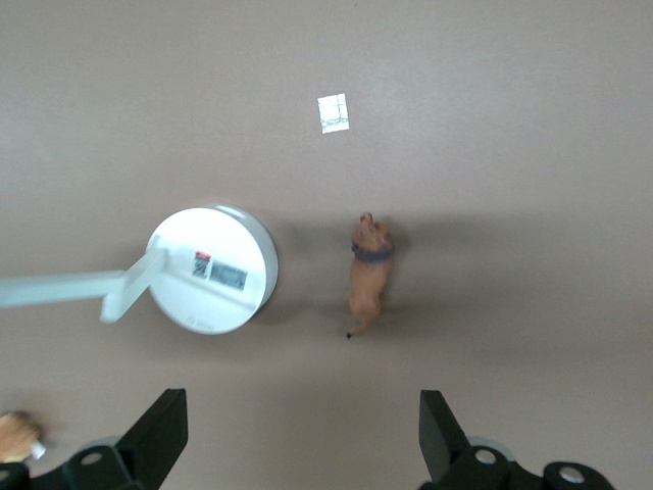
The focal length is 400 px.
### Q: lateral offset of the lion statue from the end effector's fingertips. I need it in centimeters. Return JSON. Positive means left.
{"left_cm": -4}

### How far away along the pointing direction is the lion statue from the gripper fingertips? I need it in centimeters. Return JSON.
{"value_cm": 15}

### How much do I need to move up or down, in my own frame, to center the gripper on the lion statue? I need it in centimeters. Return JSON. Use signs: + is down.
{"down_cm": -3}

